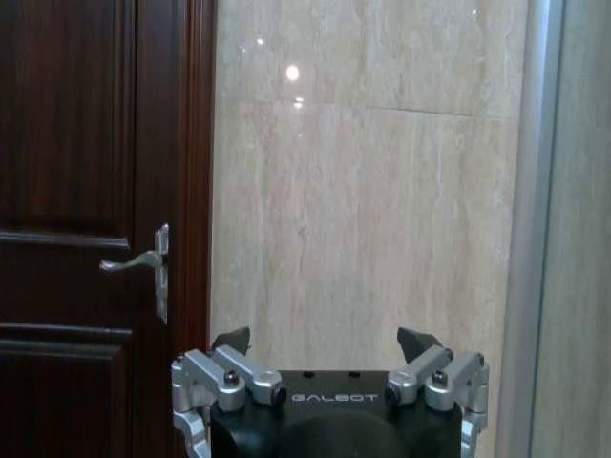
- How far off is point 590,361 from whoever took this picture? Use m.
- 0.532 m
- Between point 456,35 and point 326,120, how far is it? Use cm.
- 23.7 cm
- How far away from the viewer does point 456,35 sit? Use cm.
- 50.0 cm
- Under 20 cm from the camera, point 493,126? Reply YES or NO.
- NO
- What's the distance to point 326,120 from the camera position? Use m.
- 0.505 m
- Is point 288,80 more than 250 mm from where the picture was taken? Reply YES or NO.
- YES
